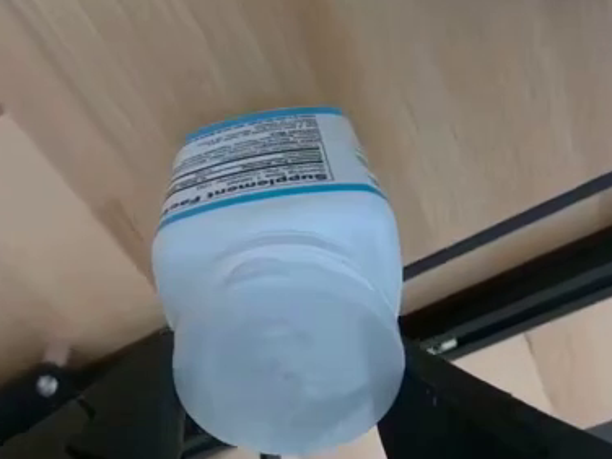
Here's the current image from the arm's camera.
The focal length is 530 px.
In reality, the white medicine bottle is 1.9 inches wide.
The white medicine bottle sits 3.2 inches from the camera.
